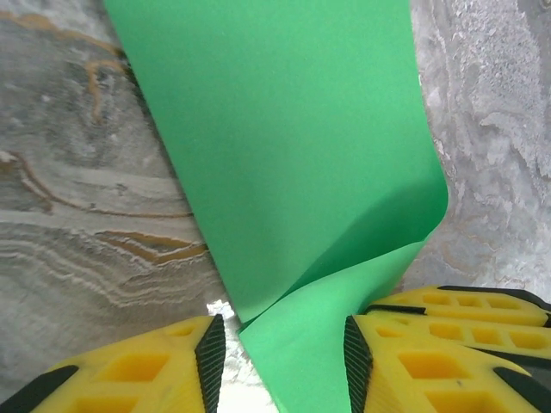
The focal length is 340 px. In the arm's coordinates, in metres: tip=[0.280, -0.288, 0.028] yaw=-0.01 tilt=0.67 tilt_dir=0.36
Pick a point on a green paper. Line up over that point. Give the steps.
Green paper: pixel (286, 103)
Going straight down, the gripper lands at: (257, 312)
Error right in the image ≈ 0.010 m
Error up in the image ≈ 0.062 m
Image right, in the arm's axes = (cos(yaw), sin(yaw)) = (cos(-0.01), sin(-0.01)) = (1.000, -0.010)
Image up, in the arm's axes = (-sin(yaw), cos(yaw)) = (0.010, 1.000)
Move = error right * image right + error up * image up = 0.010 * (1.000, -0.010) + 0.062 * (0.010, 1.000) = (0.011, 0.062) m
New position = tip + move = (0.280, -0.288) + (0.011, 0.062) = (0.291, -0.226) m
Length of the move = sqrt(0.011^2 + 0.062^2) = 0.063 m
Already lined up (within 0.02 m)? 0.063 >= 0.02, so no
